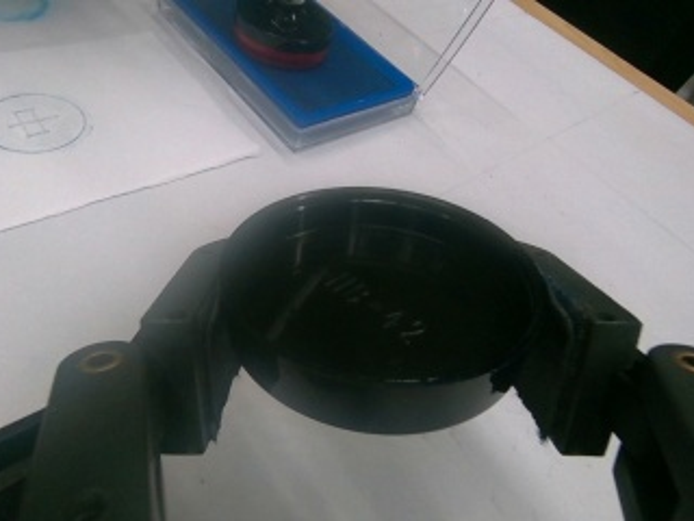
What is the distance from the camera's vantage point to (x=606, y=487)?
16.5cm

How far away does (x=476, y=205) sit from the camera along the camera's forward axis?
9.43 inches

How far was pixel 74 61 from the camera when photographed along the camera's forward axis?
22.2 centimetres

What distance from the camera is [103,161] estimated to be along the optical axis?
0.623ft

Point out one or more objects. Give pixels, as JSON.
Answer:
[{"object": "round black cap", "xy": [380, 302]}]

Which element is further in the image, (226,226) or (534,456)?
(226,226)

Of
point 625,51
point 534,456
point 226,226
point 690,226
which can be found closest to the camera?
point 534,456

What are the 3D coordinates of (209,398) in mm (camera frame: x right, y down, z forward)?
(-22, 22, 75)

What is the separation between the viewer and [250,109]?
23.6cm

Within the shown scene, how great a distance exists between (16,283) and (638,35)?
5.549 ft

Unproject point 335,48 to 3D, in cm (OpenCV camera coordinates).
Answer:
(-0.7, -11.9, 26.5)

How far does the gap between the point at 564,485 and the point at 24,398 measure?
0.17 meters

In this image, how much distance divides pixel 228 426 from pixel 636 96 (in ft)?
1.30

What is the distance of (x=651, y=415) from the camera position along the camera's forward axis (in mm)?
64

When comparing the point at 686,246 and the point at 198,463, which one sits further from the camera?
the point at 686,246

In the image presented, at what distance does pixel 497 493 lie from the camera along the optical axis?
152mm

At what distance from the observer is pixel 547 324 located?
0.08 m

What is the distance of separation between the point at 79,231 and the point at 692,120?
0.49 metres
